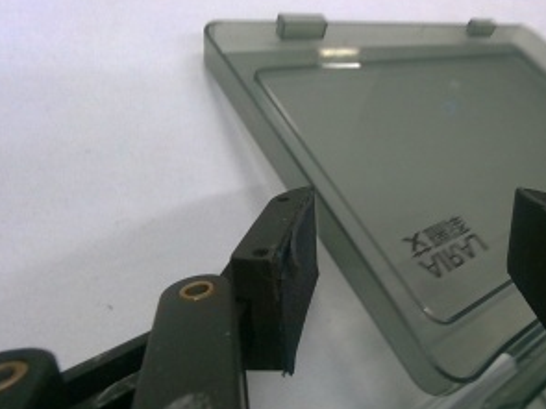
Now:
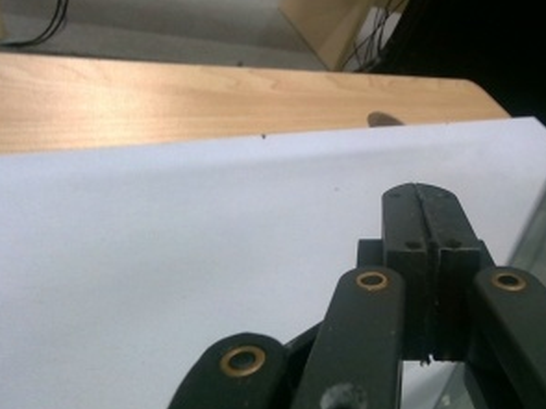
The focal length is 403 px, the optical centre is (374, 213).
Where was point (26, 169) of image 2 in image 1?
out of view
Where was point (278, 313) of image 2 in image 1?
[236, 189]
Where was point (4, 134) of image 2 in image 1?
out of view
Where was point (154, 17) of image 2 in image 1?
out of view
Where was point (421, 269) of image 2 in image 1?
on the gripper
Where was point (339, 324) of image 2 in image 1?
on the gripper
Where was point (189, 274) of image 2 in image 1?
[103, 122]
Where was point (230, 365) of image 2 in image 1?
on the gripper
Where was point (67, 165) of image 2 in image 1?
out of view
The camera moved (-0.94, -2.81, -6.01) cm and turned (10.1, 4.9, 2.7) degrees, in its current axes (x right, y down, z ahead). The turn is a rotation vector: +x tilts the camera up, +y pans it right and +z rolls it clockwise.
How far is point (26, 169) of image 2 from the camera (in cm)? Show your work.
In image 1: out of view, so can't triangulate
Estimated depth ≈ 16.7 cm
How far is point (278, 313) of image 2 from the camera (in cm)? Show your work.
In image 1: (236, 189)
Lens distortion: small
Corrected for the turn = (236, 189) rotated by (-10.1, -4.9, -2.7) degrees = (196, 268)
Disparity in x = 196 - 278 = -82 px
Pixels from centre = 196 - 374 = -178 px
Depth = (focal length * move right - pixels from centre * move ahead) / disparity = (403 * (-0.94) - (-178) * (-6.01)) / (-82) = (-378.82 - 1069.78) / (-82) = -1448.6 / (-82) = 17.7 cm
